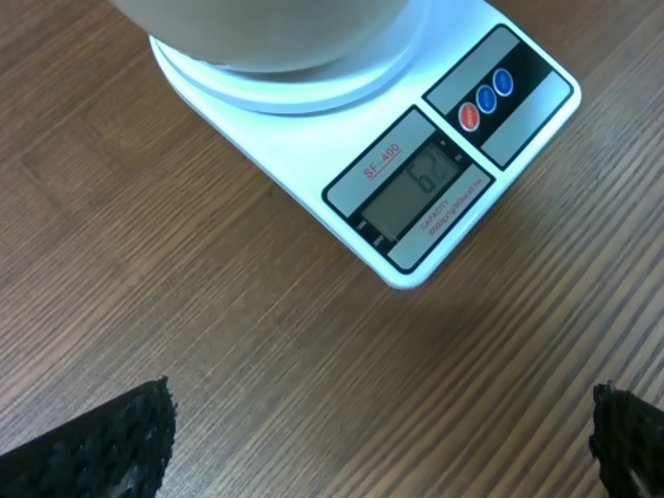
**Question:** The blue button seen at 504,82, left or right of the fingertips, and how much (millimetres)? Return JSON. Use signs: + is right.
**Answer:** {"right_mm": 59}

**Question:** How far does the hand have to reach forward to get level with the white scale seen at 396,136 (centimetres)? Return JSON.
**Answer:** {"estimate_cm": 14.9}

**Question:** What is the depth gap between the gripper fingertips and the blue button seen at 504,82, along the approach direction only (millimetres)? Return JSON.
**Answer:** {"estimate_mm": 178}

